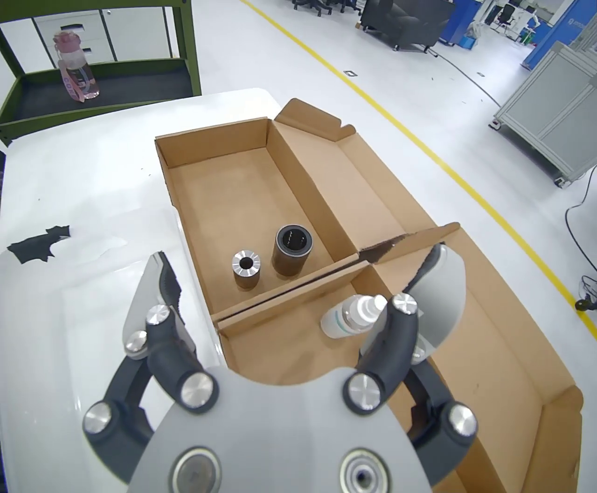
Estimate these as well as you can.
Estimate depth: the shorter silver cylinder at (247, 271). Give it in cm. 29.1
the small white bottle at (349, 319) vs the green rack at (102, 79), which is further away green rack
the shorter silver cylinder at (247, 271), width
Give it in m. 0.035
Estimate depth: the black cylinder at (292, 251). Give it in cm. 28.7
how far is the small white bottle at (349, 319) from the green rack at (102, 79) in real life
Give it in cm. 123.7
